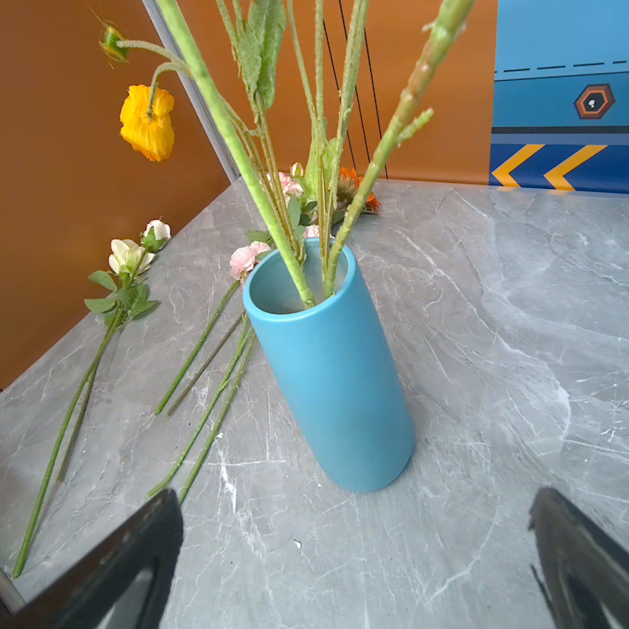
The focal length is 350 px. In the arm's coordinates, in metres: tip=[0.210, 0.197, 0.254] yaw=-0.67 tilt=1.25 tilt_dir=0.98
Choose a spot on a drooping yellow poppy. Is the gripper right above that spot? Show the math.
Drooping yellow poppy: at (147, 132)
Going straight down, the gripper lands at: (429, 610)
Offset right in the picture ~ -0.186 m
Offset up in the picture ~ 0.301 m
Picture right, in the arm's axes = (cos(yaw), sin(yaw)) = (cos(-0.67), sin(-0.67)) = (0.784, -0.621)
Picture up, in the arm's axes = (-sin(yaw), cos(yaw)) = (0.621, 0.784)
Move = offset right * picture right + offset up * picture up = -0.186 * (0.784, -0.621) + 0.301 * (0.621, 0.784) = (0.041, 0.351) m
Target = tip + move = (0.210, 0.197) + (0.041, 0.351) = (0.251, 0.548) m
Distance to move = sqrt(0.041**2 + 0.351**2) = 0.353 m
Lined up (within 0.02 m)? 0.353 >= 0.02, so no
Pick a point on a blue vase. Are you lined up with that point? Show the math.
Blue vase: at (325, 348)
Going straight down, the gripper lands at: (429, 610)
Offset right in the picture ~ -0.029 m
Offset up in the picture ~ 0.094 m
Picture right, in the arm's axes = (cos(yaw), sin(yaw)) = (cos(-0.67), sin(-0.67)) = (0.784, -0.621)
Picture up, in the arm's axes = (-sin(yaw), cos(yaw)) = (0.621, 0.784)
Move = offset right * picture right + offset up * picture up = -0.029 * (0.784, -0.621) + 0.094 * (0.621, 0.784) = (0.036, 0.092) m
Target = tip + move = (0.210, 0.197) + (0.036, 0.092) = (0.246, 0.289) m
Distance to move = sqrt(0.036**2 + 0.092**2) = 0.099 m
Lined up (within 0.02 m)? 0.099 >= 0.02, so no
